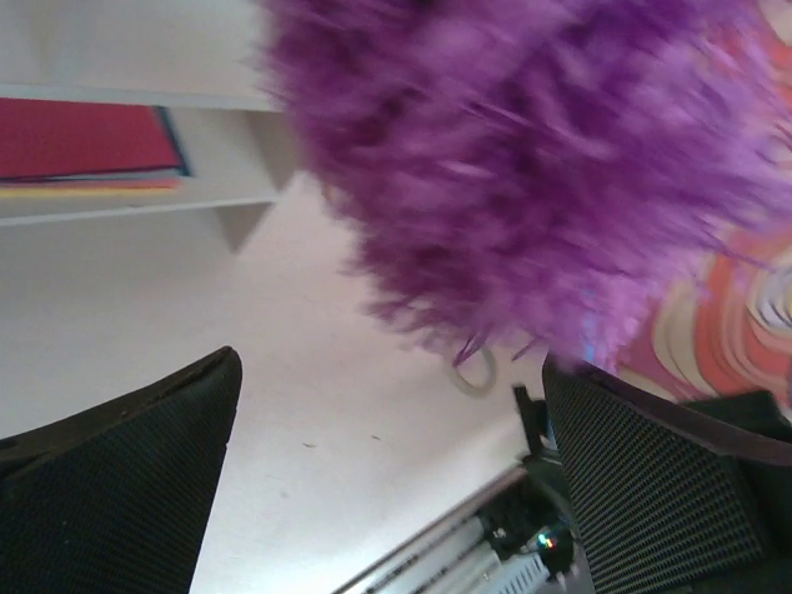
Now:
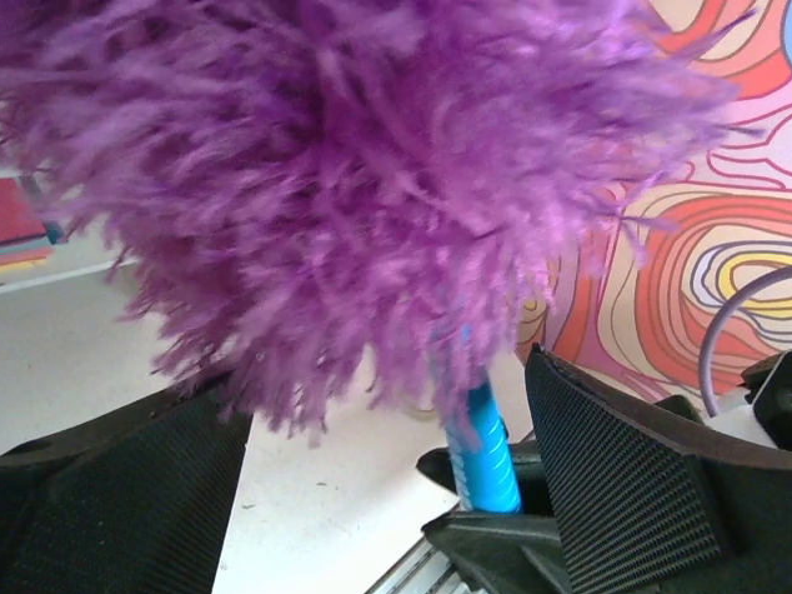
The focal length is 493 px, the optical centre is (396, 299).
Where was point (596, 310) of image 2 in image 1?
[655, 319]
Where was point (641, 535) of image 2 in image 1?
on the gripper
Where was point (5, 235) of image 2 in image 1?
[146, 162]
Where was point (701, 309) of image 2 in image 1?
[767, 331]
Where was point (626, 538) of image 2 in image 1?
on the gripper
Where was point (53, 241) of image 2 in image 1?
[185, 174]
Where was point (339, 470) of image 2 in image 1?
[392, 429]
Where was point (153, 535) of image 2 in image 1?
on the gripper
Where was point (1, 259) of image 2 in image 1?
[141, 183]
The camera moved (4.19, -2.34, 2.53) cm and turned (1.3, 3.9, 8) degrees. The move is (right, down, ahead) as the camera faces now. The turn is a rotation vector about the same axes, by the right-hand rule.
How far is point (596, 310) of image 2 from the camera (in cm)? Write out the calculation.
Same point in image 1: (655, 319)
Lens distortion: small
Corrected for the turn = (655, 319) rotated by (-1.3, -3.9, -8) degrees = (615, 297)
Shift in x = 615 - 596 = 19 px
Pixels from centre = 615 - 396 = 219 px
Depth = (focal length * move right - pixels from centre * move ahead) / shift = (493 * 4.19 - 219 * 2.53) / 19 = (2065.67 - 554.07) / 19 = 1511.6 / 19 = 79.6 cm
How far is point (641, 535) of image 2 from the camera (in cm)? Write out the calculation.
Same point in image 1: it moves with the camera, so can't triangulate
Estimated depth ~ 8.0 cm
